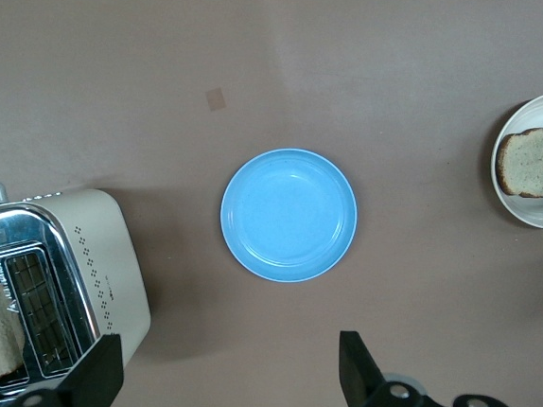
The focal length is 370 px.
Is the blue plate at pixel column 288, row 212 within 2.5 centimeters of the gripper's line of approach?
nope
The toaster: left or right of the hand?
left
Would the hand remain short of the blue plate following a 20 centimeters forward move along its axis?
yep
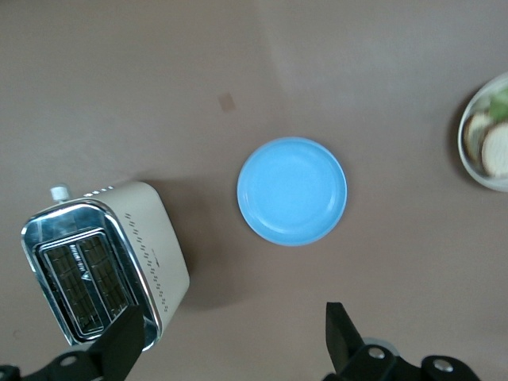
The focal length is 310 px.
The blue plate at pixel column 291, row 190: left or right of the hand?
right
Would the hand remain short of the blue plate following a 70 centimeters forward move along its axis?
nope
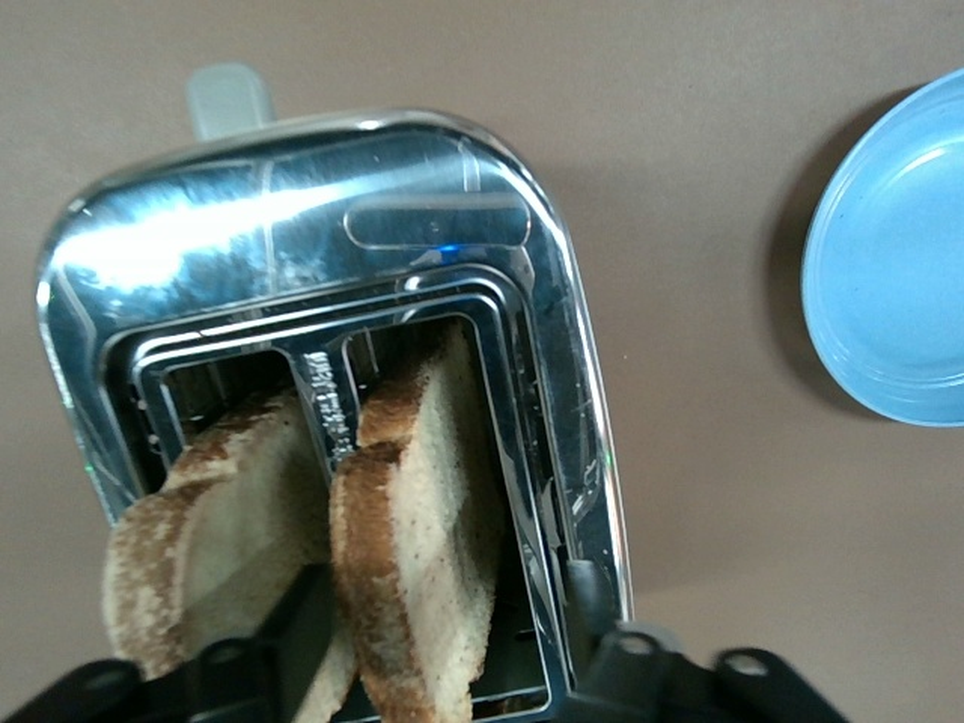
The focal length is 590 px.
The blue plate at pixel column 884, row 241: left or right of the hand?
right
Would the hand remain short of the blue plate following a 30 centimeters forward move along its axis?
nope
